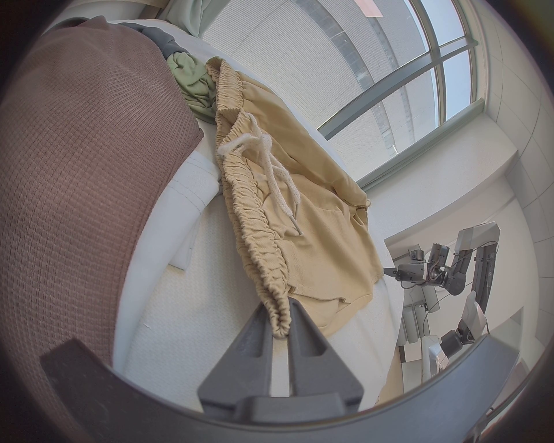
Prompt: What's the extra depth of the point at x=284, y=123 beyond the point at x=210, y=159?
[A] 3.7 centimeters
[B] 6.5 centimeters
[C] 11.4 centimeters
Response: [A] 3.7 centimeters

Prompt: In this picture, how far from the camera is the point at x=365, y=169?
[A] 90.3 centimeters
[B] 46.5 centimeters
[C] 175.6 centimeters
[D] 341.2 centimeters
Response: [C] 175.6 centimeters

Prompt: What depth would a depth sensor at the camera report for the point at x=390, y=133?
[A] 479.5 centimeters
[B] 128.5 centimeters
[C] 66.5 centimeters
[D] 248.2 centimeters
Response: [B] 128.5 centimeters

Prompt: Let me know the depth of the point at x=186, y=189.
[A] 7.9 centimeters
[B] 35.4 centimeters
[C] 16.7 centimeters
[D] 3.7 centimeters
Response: [A] 7.9 centimeters

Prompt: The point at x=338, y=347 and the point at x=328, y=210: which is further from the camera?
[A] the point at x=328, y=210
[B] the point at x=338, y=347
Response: [A] the point at x=328, y=210

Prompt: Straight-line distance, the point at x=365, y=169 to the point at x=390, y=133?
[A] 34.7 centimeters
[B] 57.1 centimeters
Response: [B] 57.1 centimeters

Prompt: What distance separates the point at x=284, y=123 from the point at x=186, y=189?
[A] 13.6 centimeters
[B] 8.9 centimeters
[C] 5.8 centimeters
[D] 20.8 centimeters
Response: [A] 13.6 centimeters

